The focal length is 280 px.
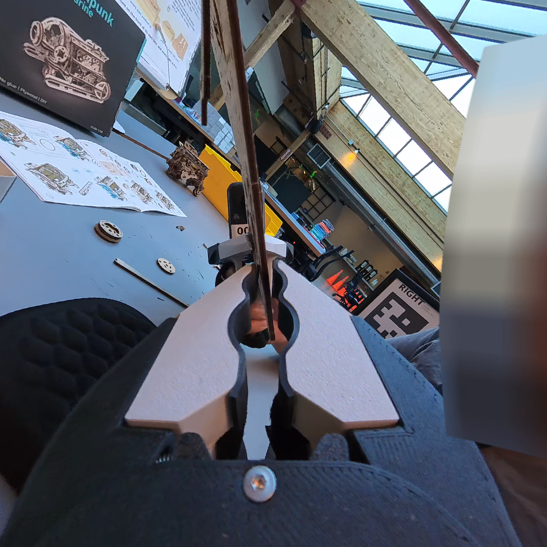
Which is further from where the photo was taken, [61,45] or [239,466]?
[61,45]

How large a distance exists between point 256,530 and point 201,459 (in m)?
0.017

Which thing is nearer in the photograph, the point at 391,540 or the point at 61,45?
the point at 391,540

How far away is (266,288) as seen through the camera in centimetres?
13.6

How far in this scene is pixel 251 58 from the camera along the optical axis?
176.28 inches

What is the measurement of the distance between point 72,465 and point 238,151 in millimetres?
130

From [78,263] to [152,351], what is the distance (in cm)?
21.3

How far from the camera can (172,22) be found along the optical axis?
1.831ft

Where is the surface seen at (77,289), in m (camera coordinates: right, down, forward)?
(-0.158, 0.013, 0.220)

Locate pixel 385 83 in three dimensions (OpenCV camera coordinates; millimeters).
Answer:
(1607, -2714, 4235)

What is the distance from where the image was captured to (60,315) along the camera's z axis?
171 millimetres

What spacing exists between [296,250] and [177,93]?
1.793 meters

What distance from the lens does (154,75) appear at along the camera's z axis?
55.2 cm

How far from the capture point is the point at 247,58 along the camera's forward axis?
14.675ft

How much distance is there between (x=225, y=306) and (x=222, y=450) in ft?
0.480

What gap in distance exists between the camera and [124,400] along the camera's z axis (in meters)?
0.066

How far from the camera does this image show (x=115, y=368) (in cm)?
7.5

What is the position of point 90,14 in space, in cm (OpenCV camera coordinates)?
(-23.9, -33.6, 37.9)

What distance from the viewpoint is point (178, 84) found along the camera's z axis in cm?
63.7

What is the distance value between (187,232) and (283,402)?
468mm
